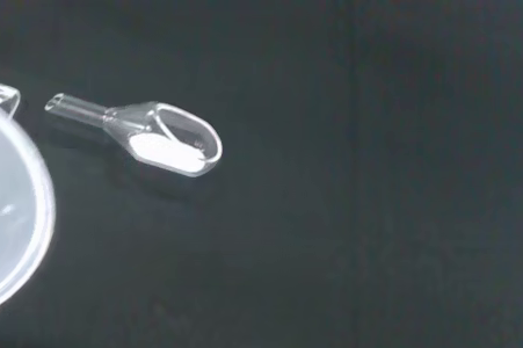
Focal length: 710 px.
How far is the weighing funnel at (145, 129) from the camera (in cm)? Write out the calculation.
Actual span ~ 10.9 cm
Edges: (51, 98), (220, 155)
Span in pixels = sqrt((220 - 51)**2 + (155 - 98)**2) = 178 px
Distance = focal length * actual span / span in pixels = 710 * 10.9 / 178 = 43.5 cm
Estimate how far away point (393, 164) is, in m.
0.483
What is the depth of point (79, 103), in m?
0.432
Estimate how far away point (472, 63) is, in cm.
57.5
